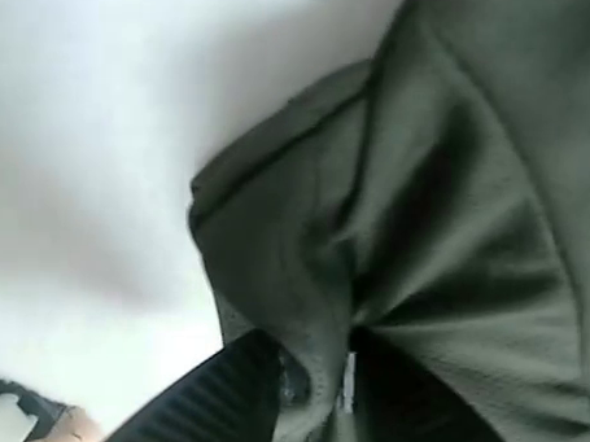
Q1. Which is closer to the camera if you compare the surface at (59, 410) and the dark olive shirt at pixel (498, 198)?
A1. It's the dark olive shirt at pixel (498, 198).

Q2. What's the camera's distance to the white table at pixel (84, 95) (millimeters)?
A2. 100 millimeters from the camera.

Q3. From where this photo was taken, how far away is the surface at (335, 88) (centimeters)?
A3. 8.9 centimeters from the camera.

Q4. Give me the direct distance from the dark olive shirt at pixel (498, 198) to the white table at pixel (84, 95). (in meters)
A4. Estimated: 0.071 meters.

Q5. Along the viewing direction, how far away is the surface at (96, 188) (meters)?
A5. Around 0.109 meters.

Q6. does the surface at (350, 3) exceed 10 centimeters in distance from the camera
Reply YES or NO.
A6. NO

